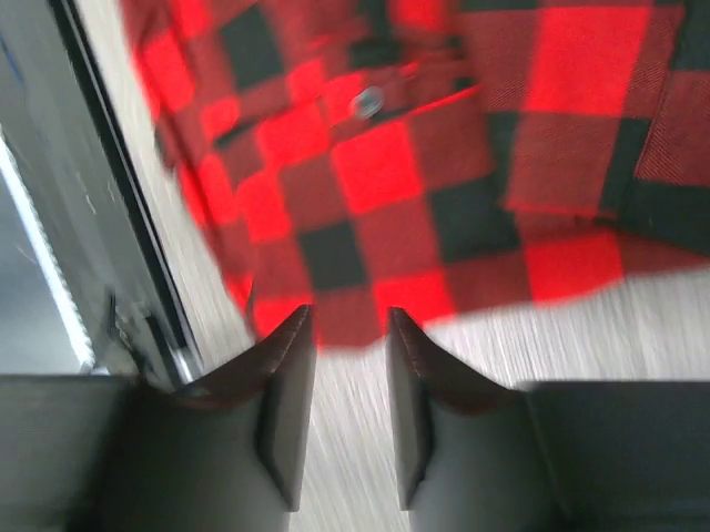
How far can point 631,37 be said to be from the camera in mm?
165

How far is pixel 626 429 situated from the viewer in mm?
33

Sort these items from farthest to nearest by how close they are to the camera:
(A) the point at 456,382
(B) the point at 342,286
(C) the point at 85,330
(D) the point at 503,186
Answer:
(C) the point at 85,330 → (B) the point at 342,286 → (D) the point at 503,186 → (A) the point at 456,382

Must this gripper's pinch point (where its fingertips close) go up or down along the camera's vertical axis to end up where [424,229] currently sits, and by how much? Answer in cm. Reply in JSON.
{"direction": "up", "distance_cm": 3.6}

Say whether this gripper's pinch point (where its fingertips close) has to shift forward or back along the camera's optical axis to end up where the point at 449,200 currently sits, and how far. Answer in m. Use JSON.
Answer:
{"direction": "forward", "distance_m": 0.063}

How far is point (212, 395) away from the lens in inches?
2.87

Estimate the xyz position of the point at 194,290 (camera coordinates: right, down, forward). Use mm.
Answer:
(-119, 19, 317)

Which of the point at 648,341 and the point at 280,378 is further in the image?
the point at 648,341

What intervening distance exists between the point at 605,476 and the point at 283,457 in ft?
0.205

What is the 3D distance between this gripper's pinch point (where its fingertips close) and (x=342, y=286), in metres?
0.096

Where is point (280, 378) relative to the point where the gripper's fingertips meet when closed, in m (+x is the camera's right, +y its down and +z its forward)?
(-0.012, 0.004, -0.064)

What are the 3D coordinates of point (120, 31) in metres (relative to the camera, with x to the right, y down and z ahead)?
(-0.156, -0.155, 0.284)

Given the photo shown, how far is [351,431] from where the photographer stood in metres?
0.292

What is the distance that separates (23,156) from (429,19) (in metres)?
0.347

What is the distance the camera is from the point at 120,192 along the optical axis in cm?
32.3

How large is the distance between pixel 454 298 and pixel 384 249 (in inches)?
1.75

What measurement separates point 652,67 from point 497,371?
0.158 metres

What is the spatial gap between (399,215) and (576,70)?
9.9cm

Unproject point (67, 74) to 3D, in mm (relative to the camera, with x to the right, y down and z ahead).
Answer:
(-211, -139, 313)

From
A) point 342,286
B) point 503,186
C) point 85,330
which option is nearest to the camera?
point 503,186

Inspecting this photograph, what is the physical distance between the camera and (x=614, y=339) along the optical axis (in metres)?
0.209

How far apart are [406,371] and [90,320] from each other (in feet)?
1.222

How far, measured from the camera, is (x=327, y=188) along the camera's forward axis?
0.775 ft

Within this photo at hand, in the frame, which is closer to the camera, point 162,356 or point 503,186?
point 503,186

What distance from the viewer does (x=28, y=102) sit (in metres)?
0.335

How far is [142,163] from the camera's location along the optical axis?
30.7cm
